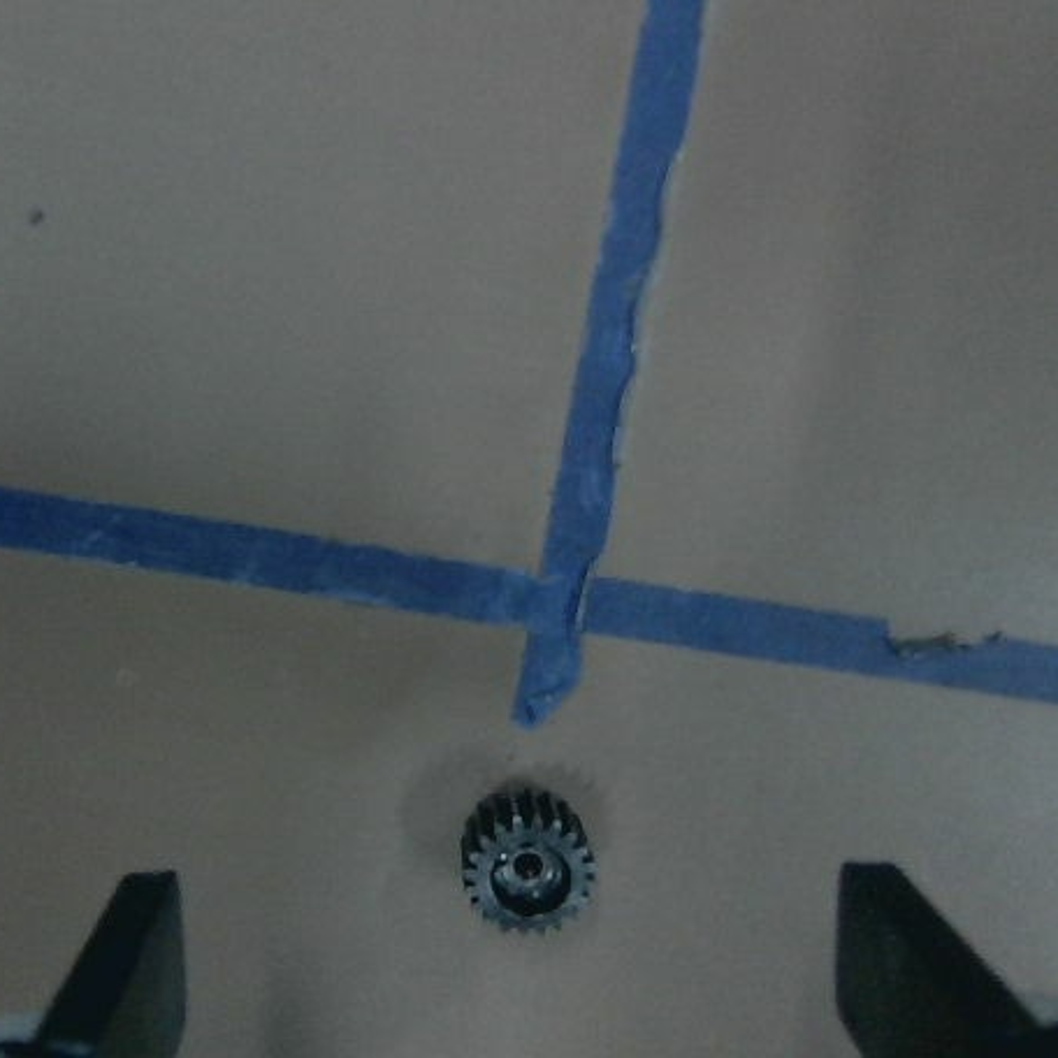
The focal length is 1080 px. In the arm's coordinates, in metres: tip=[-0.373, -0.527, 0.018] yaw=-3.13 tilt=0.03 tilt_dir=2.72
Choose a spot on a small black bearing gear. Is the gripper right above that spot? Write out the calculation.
Small black bearing gear: pixel (523, 850)
Going straight down, the gripper lands at: (491, 836)
Offset right in the image ≈ 0.005 m
Offset up in the image ≈ -0.003 m
Image right, in the arm's axes = (cos(yaw), sin(yaw)) = (cos(-3.13), sin(-3.13)) = (-1.000, -0.012)
Image up, in the arm's axes = (-sin(yaw), cos(yaw)) = (0.012, -1.000)
Move = offset right * image right + offset up * image up = 0.005 * (-1.000, -0.012) + (-0.003) * (0.012, -1.000) = (-0.005, 0.003) m
Goal = tip + move = (-0.373, -0.527) + (-0.005, 0.003) = (-0.378, -0.524) m
Distance to move = sqrt((-0.005)^2 + 0.003^2) = 0.006 m
Lined up (within 0.02 m)? 0.006 < 0.02, so yes
